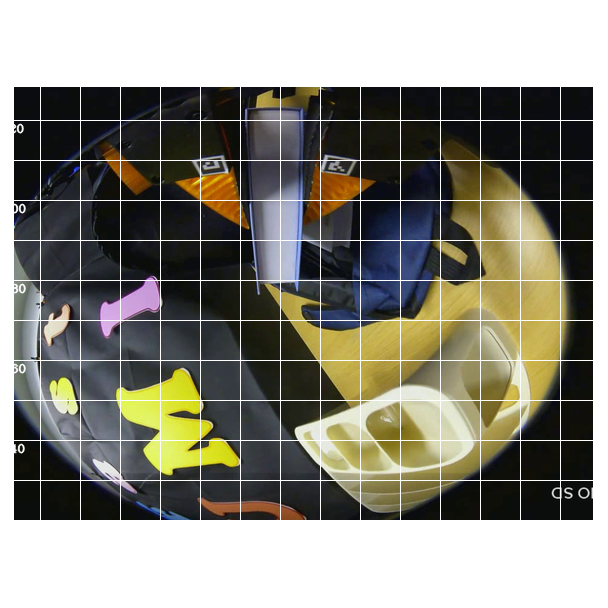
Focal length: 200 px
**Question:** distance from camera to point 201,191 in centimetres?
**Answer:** 7.9 cm

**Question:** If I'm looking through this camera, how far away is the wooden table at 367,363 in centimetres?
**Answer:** 36.4 cm

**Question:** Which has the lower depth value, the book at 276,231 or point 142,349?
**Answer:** the book at 276,231

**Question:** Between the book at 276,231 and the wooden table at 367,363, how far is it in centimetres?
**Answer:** 34.7 cm

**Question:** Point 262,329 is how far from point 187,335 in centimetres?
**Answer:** 21.4 cm

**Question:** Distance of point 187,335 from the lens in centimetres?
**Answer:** 44.2 cm

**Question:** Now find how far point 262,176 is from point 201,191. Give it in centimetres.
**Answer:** 3.9 cm

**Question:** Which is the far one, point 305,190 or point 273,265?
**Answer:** point 273,265

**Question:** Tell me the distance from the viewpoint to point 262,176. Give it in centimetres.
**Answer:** 9.1 cm

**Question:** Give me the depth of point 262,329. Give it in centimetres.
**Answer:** 51.8 cm

